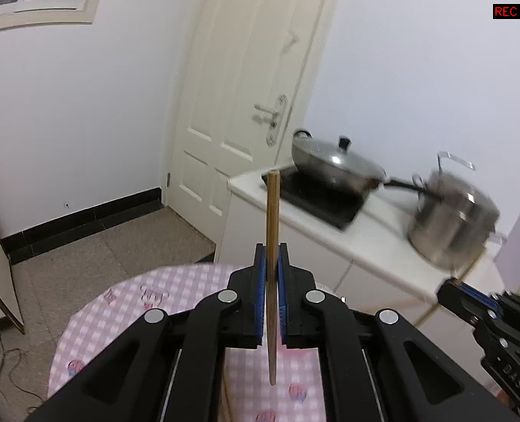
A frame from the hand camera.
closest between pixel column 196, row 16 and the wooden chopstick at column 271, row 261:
wooden chopstick at column 271, row 261
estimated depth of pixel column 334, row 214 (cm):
57.4
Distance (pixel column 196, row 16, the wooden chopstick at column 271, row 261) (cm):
169.0
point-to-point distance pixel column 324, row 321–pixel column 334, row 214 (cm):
53.2
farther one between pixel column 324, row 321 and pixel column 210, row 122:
pixel column 210, row 122
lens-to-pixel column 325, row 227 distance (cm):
59.3
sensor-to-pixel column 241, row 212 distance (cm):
67.6
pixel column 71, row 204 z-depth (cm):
118.8
